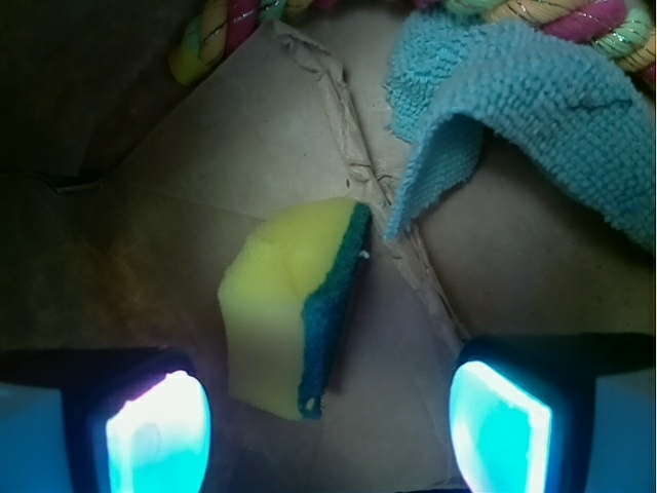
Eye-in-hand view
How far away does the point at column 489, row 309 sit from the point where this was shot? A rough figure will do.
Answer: roughly 4 inches
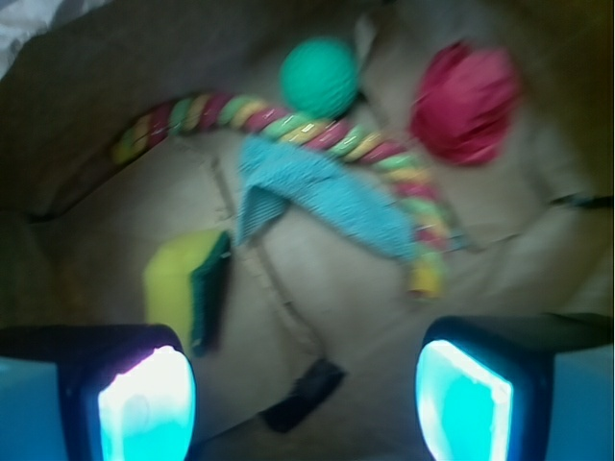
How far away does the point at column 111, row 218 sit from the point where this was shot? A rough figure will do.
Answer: roughly 7 inches
